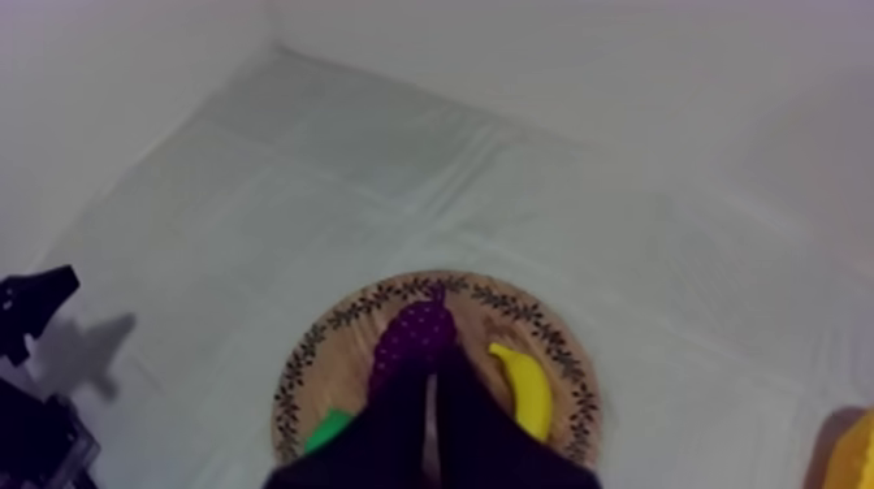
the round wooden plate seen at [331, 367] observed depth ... 19.5 inches
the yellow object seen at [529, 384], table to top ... 1.6 inches
